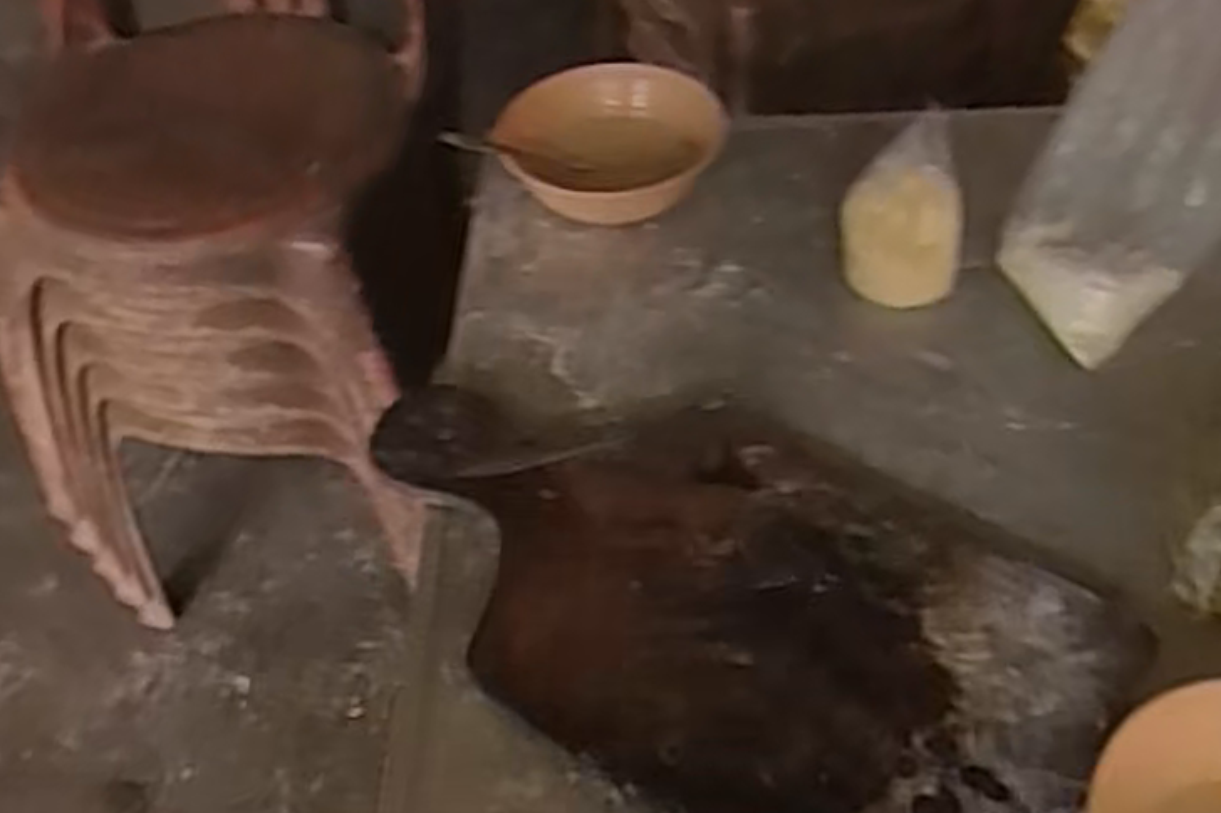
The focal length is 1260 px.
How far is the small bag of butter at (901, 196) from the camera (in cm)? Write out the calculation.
Opposite edges: (919, 111), (930, 305)
Real span ≈ 11.2 cm
Span in pixels = √((930 − 919)² + (305 − 111)²) = 194 px
Distance = focal length × real span / span in pixels = 1260 × 11.2 / 194 = 72.7 cm
